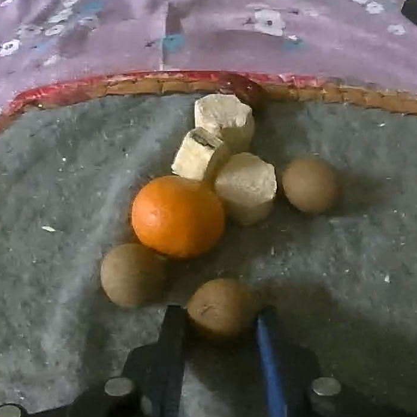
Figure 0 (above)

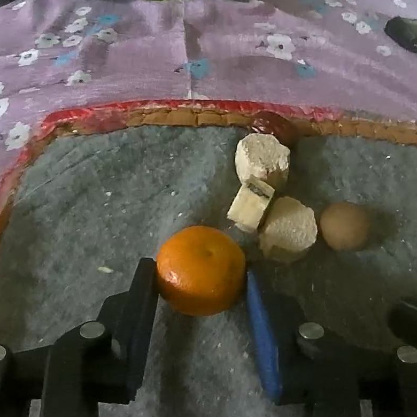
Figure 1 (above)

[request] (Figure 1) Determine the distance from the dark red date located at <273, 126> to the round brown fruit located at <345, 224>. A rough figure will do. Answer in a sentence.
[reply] They're about 0.06 meters apart.
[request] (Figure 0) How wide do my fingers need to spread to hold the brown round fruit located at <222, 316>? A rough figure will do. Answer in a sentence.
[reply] It's about 0.02 meters across.
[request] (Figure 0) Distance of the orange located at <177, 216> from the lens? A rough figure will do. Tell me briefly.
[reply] About 0.12 meters.
